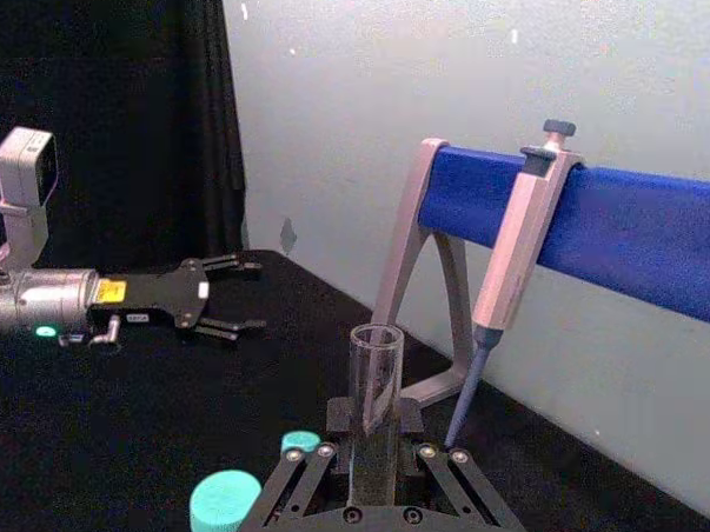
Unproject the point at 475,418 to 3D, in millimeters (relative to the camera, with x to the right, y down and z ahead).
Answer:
(122, 155, 472)

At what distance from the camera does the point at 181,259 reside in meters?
1.051

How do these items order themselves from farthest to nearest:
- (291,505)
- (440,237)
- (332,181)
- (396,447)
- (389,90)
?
(332,181), (389,90), (440,237), (396,447), (291,505)

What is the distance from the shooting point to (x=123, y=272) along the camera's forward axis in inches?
38.90

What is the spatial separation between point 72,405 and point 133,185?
0.598 meters

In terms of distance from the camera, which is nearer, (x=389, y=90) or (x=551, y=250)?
(x=551, y=250)

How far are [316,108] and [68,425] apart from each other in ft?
1.762

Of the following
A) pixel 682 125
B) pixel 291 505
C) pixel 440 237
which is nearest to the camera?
pixel 291 505

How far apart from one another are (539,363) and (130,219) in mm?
847

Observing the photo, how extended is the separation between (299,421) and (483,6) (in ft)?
1.452

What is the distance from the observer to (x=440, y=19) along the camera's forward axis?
49.1 centimetres

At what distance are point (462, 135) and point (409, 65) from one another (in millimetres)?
117

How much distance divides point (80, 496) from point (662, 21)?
0.563m

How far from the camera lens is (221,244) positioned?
3.428 ft

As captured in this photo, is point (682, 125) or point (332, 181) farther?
point (332, 181)

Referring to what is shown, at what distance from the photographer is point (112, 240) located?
3.142 ft

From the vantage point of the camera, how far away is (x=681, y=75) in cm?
32.6

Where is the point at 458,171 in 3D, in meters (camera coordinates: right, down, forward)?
(0.082, -0.075, 0.367)

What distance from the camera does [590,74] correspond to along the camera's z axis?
0.376 meters

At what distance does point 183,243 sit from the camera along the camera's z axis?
1.042 metres

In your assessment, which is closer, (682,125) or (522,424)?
(682,125)

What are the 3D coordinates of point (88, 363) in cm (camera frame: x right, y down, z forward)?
(-31.4, 11.5, 54.1)

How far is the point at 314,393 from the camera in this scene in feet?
1.642
